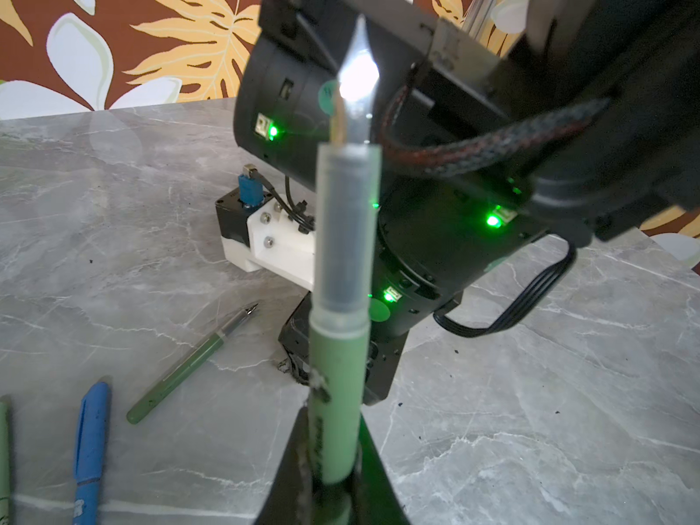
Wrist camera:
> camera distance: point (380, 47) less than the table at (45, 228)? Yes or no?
Yes
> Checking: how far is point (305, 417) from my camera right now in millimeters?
About 87 mm
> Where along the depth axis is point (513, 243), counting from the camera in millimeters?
About 112 mm
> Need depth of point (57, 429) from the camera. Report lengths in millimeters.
About 192 mm
